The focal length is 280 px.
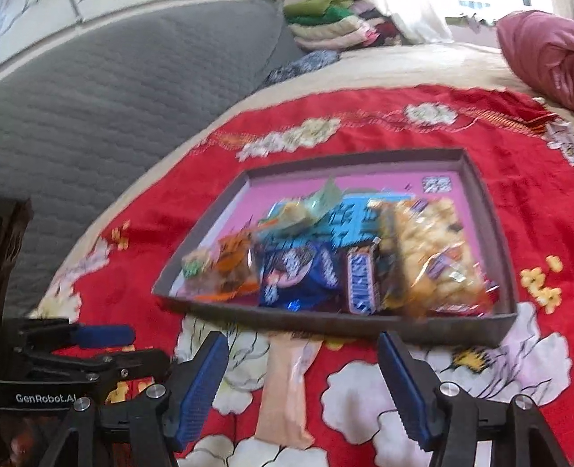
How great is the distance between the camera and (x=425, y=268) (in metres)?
0.14

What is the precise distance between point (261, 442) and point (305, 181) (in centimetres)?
30.4

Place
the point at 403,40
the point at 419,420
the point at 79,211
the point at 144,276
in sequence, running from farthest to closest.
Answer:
the point at 403,40 > the point at 79,211 > the point at 144,276 > the point at 419,420

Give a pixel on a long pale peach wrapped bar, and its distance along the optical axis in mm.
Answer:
[285,391], 145 mm

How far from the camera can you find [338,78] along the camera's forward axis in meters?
0.84

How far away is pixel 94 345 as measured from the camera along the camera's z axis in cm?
16.6

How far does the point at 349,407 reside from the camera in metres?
0.14

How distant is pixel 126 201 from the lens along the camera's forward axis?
0.59 meters

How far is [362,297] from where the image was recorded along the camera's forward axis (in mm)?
177

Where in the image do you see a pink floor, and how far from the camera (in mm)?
(470, 225), 209 mm

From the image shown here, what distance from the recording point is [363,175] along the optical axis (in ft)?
1.08

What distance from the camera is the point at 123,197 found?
2.072 feet

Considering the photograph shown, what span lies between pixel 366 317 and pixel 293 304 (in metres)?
0.06

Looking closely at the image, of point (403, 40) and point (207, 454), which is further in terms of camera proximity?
point (403, 40)

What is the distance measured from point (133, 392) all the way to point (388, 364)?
218 millimetres

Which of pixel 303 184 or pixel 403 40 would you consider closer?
pixel 303 184

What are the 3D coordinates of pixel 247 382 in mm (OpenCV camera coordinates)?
(-30, 106, 176)

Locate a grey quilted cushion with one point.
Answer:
[84,108]

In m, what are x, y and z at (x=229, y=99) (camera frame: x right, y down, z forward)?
(-0.244, -0.563, 1.033)

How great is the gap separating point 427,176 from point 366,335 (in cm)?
21.6
